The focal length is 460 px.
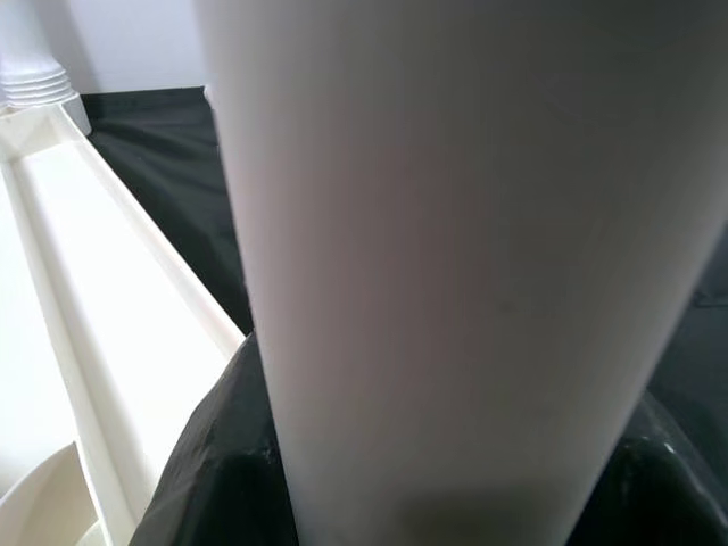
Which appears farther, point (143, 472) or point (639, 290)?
point (143, 472)

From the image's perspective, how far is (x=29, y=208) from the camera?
0.346 m

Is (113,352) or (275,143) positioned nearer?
(275,143)

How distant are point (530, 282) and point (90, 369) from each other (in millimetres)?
227

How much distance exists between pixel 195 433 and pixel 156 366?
6.92 inches

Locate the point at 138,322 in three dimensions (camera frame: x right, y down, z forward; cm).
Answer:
(-12.0, 2.9, 24.3)

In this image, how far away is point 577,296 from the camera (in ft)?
0.159

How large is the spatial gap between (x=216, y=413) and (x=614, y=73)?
5.9 cm

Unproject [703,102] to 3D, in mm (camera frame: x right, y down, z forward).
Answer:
(30, -14, 40)

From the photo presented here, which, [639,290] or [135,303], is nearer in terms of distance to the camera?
[639,290]

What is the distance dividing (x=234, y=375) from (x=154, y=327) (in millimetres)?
196

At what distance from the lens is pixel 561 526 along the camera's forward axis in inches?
2.38

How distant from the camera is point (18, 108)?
435 mm

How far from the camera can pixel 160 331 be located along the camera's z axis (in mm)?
237

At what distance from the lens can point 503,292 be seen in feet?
0.158

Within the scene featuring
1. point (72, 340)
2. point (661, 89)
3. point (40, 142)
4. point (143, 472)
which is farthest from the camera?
point (40, 142)

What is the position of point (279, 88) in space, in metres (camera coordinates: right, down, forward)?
(-0.008, -0.017, 0.044)

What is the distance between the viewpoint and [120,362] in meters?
0.220

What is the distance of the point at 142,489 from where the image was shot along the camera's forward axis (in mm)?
161

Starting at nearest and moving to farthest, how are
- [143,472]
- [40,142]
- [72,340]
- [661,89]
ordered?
[661,89] < [143,472] < [72,340] < [40,142]

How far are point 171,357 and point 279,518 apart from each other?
0.181m

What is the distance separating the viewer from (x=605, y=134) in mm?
41
